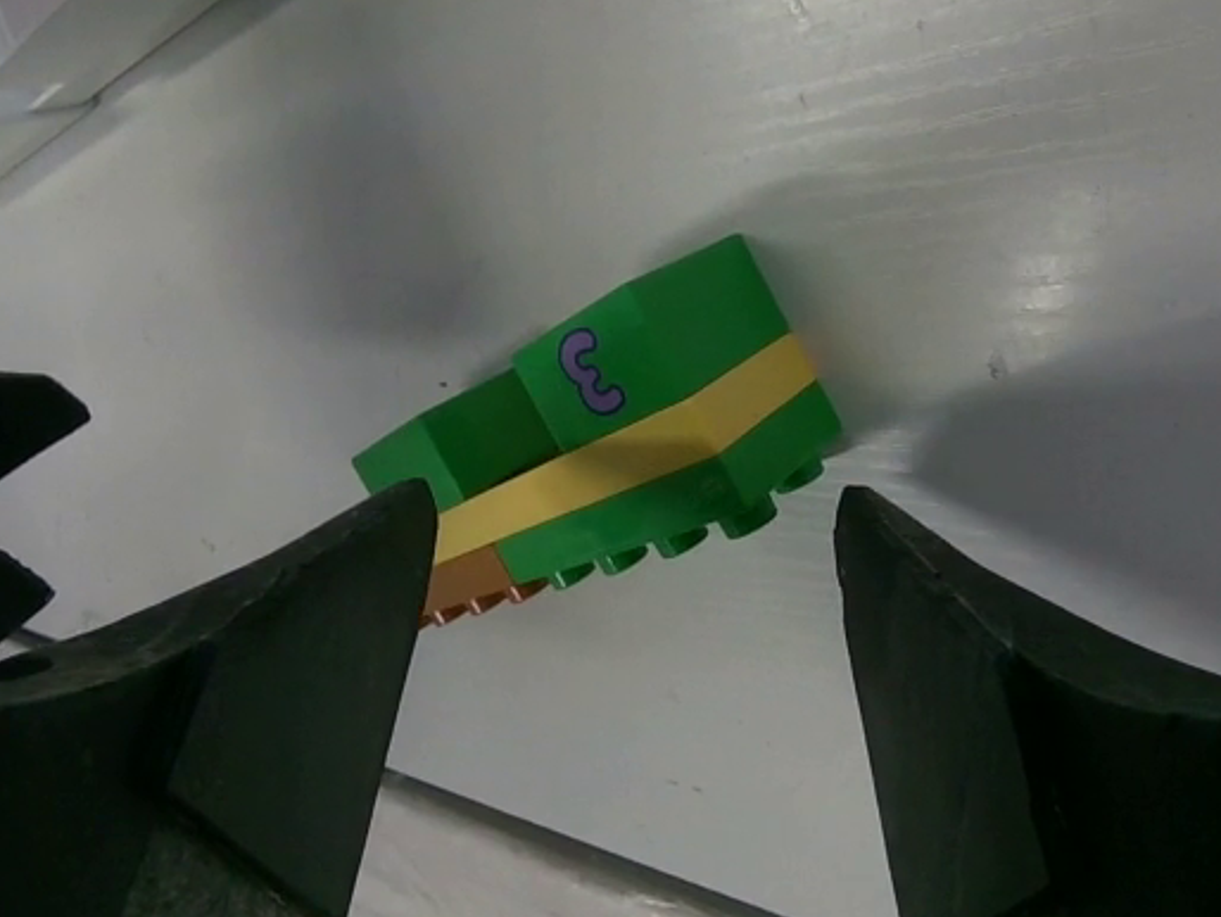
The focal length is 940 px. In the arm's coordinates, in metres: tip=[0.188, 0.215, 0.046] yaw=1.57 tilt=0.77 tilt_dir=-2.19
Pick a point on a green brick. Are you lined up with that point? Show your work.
Green brick: at (690, 319)
Spot straight below the gripper: (641, 501)
Offset right in the image ≈ 0.001 m
Offset up in the image ≈ 0.028 m
Image right, in the arm's axes = (cos(yaw), sin(yaw)) = (cos(1.57), sin(1.57)) = (0.001, 1.000)
Image up, in the arm's axes = (-sin(yaw), cos(yaw)) = (-1.000, 0.001)
Move = offset right * image right + offset up * image up = 0.001 * (0.001, 1.000) + 0.028 * (-1.000, 0.001) = (-0.028, 0.001) m
Target = tip + move = (0.188, 0.215) + (-0.028, 0.001) = (0.160, 0.216) m
Distance to move = sqrt((-0.028)^2 + 0.001^2) = 0.028 m
Lined up (within 0.02 m)? 0.028 >= 0.02, so no
